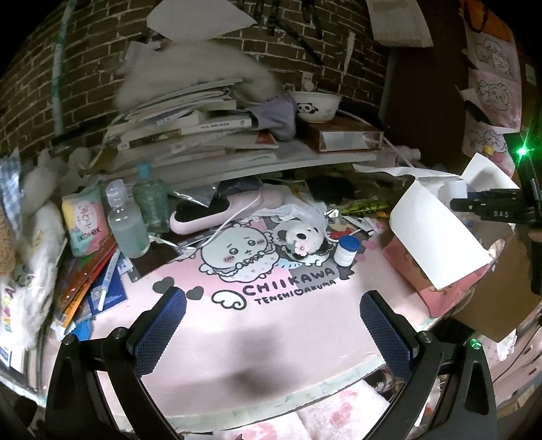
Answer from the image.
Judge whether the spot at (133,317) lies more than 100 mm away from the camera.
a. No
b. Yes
b
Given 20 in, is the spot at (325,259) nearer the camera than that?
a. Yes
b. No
a
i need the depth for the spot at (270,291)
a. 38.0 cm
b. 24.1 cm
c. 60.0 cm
b
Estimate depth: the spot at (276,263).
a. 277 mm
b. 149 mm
a
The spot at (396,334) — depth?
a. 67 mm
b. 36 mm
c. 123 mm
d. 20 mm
a
